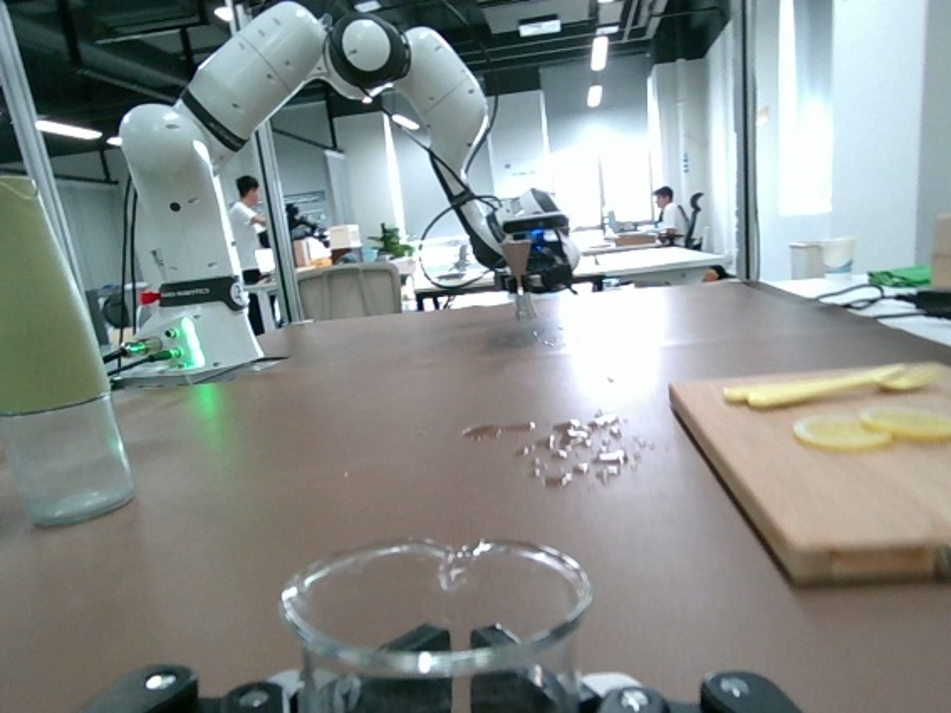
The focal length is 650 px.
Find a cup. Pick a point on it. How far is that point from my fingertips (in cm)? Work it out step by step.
Where the fingertips would meet: pixel (468, 642), depth ~ 16.4 cm
Cup: pixel (436, 697), depth ~ 10.3 cm
Ahead = object depth - fingertip depth = 10.3 - 16.4 = -6.1 cm
Right of the fingertips ~ -0.1 cm
Down from the fingertips ~ -1.3 cm
Total distance = sqrt(ahead**2 + right**2 + down**2) = sqrt((-6.1)**2 + (-0.1)**2 + (-1.3)**2) = 6.2 cm
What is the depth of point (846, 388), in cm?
50.4
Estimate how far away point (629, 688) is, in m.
0.12
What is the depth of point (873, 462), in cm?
36.9
